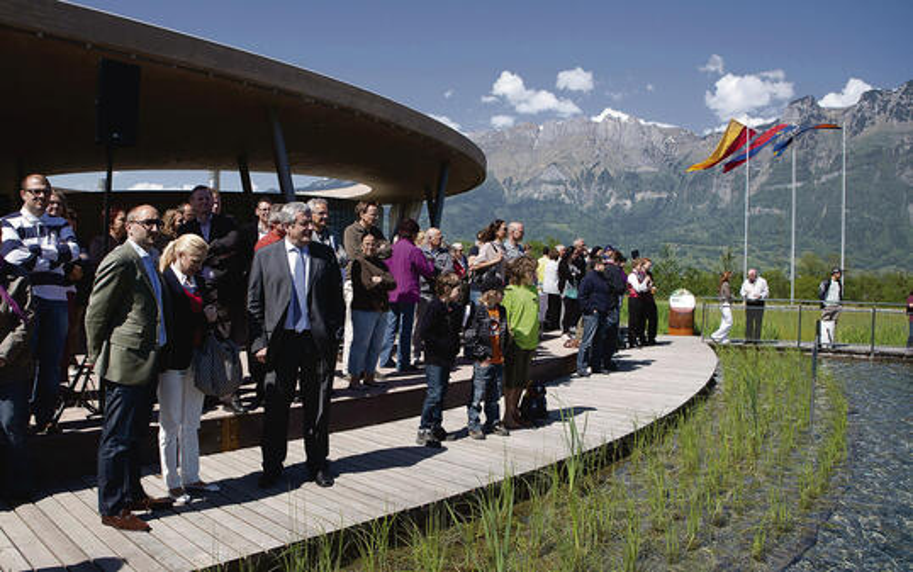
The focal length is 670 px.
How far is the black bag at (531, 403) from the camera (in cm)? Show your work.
Endpoints: (534, 383), (534, 423)
True size: about 40.3 cm
Apparent size = 423 - 383 = 40 px
Depth = focal length * true size / apparent size = 670 * 40.3 / 40 = 675.0 cm
